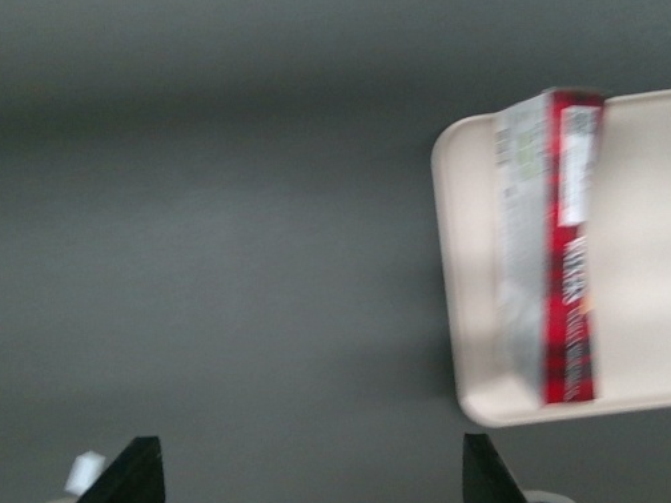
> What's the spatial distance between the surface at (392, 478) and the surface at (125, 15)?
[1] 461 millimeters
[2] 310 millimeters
1
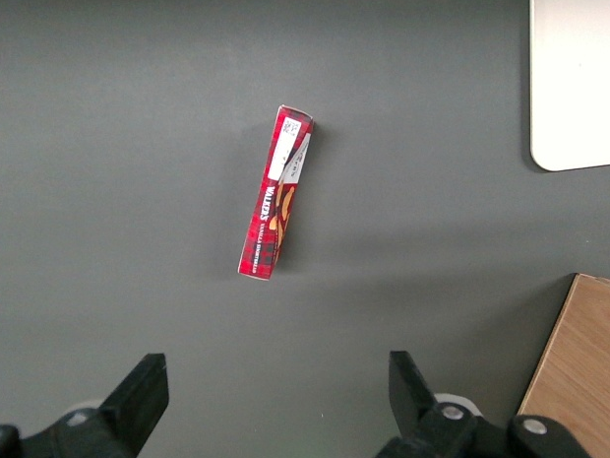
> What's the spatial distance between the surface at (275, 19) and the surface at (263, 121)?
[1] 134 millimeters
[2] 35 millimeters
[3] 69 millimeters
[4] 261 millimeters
1
